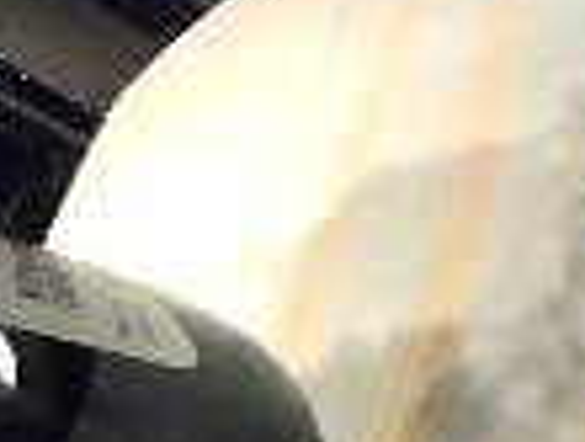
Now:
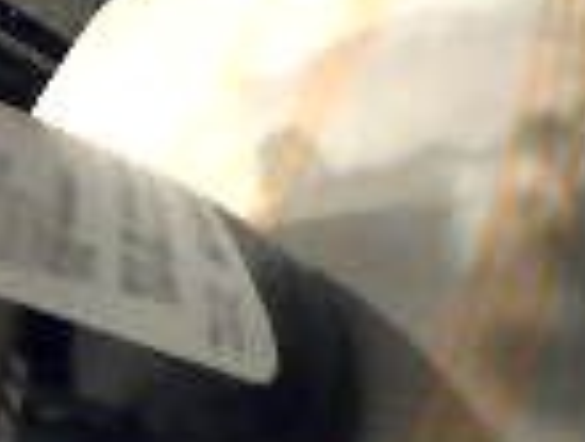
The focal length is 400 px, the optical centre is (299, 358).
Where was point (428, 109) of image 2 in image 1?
[424, 282]
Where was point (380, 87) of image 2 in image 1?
[385, 254]
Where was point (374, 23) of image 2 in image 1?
[375, 176]
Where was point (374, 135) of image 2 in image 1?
[384, 304]
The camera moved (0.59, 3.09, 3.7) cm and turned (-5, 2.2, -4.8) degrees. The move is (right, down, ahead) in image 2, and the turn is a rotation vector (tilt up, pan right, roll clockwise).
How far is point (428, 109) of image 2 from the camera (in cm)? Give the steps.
Same point in image 1: (424, 282)
Lens distortion: too large to triangulate
Estimated depth ≈ 9.0 cm
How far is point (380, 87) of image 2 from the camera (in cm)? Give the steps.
Same point in image 1: (385, 254)
Lens distortion: too large to triangulate
Estimated depth ≈ 10.2 cm
